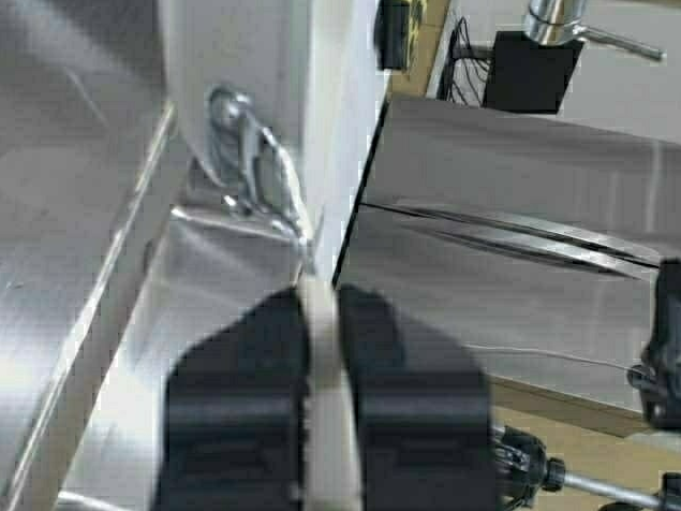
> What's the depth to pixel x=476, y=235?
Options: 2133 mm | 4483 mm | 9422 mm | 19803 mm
2133 mm
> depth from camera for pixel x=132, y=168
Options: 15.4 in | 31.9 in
15.4 in
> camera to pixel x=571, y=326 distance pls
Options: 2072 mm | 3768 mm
2072 mm
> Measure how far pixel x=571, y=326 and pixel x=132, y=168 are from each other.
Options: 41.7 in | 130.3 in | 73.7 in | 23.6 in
73.7 in
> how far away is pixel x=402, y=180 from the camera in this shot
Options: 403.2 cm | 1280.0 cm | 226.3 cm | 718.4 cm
226.3 cm
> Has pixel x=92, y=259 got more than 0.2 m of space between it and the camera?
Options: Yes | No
Yes
